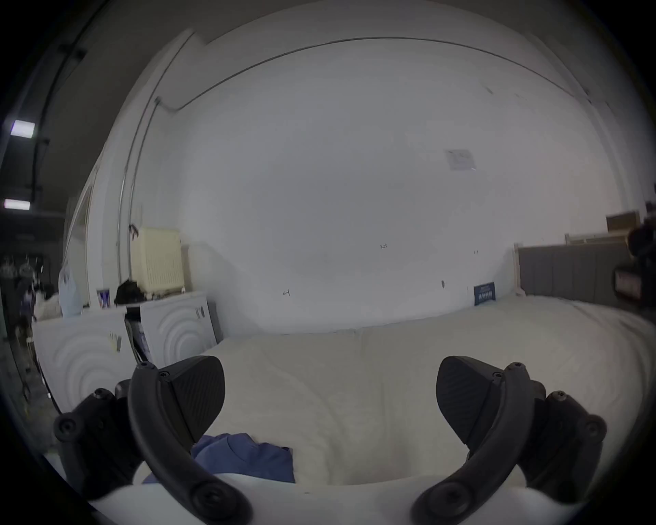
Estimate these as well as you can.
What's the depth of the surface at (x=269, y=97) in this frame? The depth is 136.0 cm.
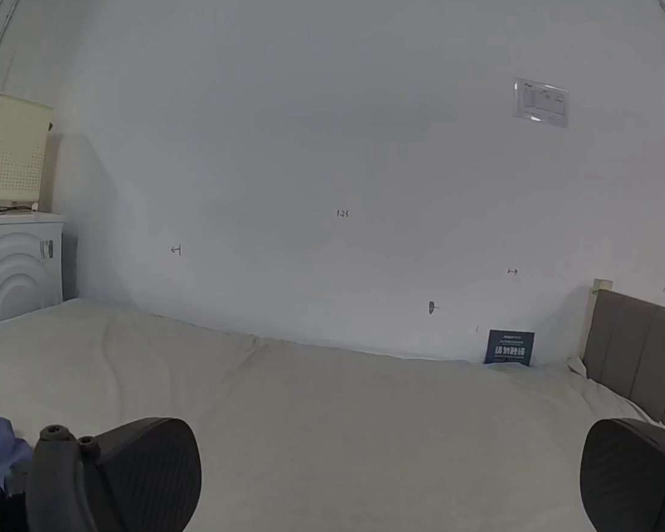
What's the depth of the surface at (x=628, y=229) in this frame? The depth is 98.4 cm.
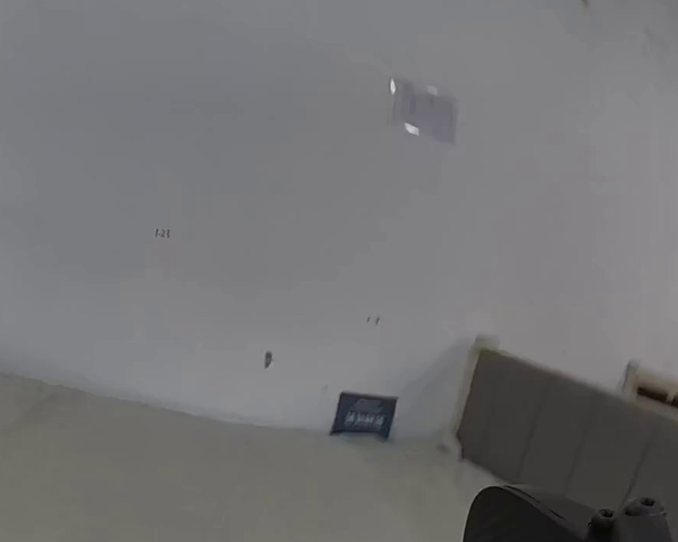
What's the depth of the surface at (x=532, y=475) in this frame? The depth is 85.3 cm.
